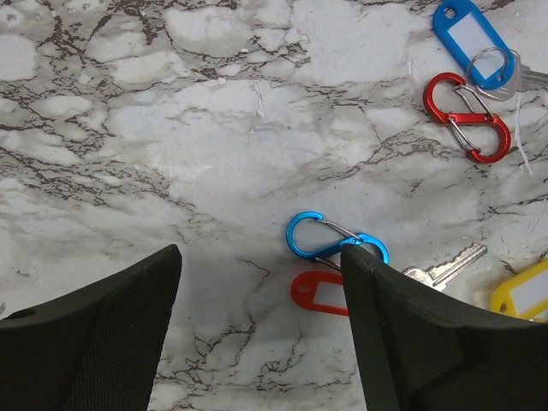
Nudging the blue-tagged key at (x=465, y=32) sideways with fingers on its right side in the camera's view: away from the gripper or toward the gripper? toward the gripper
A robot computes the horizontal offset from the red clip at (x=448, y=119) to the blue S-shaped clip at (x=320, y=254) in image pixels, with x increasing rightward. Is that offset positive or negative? negative
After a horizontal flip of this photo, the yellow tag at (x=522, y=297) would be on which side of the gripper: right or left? left
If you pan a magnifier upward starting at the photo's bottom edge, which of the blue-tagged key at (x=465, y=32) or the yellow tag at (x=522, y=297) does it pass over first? the yellow tag
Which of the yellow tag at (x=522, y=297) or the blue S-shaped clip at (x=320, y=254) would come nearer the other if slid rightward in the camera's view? the blue S-shaped clip
